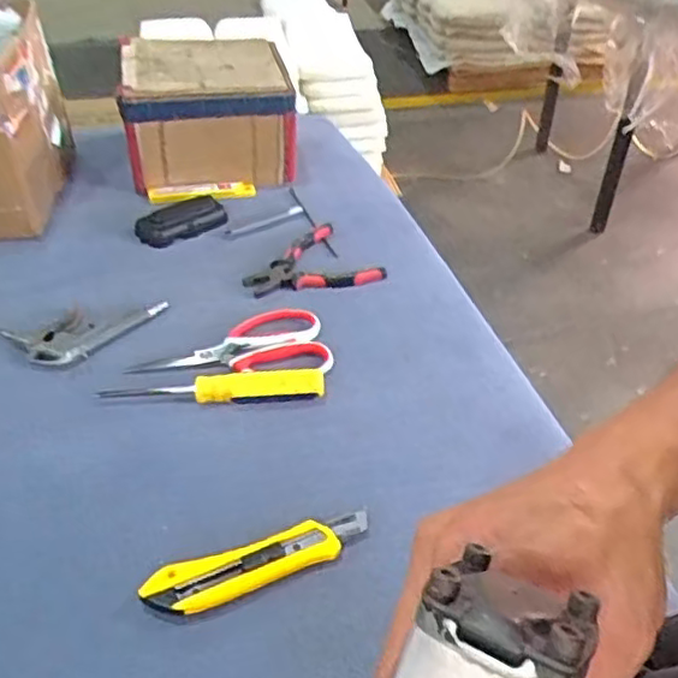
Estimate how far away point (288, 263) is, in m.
0.795
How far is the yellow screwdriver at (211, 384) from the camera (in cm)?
63.6
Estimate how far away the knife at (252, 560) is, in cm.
51.4
